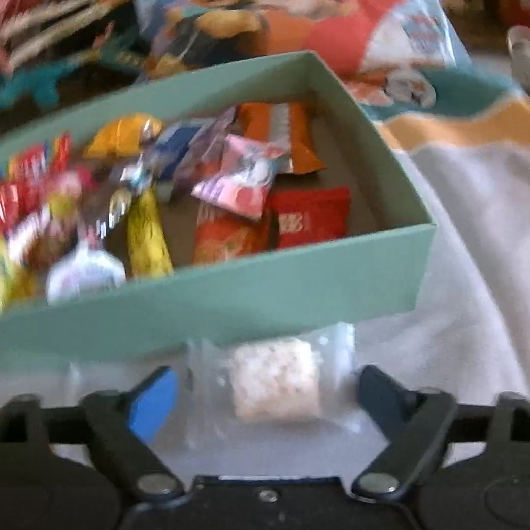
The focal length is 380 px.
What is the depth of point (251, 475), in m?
0.15
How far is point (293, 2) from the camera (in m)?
0.31
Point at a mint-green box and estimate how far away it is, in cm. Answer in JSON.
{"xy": [369, 275], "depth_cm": 16.1}
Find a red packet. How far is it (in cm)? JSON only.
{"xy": [309, 216], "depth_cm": 21.3}
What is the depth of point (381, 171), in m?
0.20
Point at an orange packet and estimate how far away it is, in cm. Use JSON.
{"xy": [225, 236], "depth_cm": 21.0}
